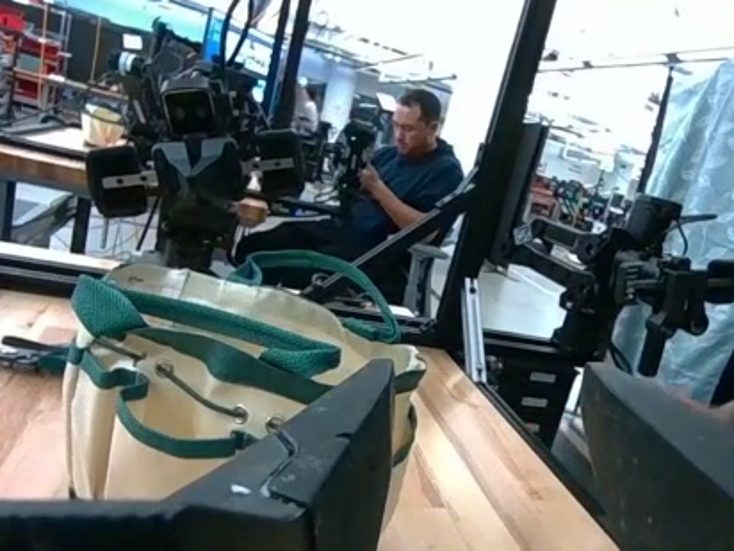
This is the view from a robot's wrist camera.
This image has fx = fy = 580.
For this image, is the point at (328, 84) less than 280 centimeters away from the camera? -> No
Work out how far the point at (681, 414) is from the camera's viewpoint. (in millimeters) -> 75 millimeters
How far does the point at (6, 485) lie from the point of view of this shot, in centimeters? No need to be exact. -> 37 centimeters
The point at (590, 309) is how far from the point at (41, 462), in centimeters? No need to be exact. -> 73 centimeters
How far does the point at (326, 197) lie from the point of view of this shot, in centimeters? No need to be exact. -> 206 centimeters
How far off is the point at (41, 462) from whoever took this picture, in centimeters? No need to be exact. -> 40 centimeters
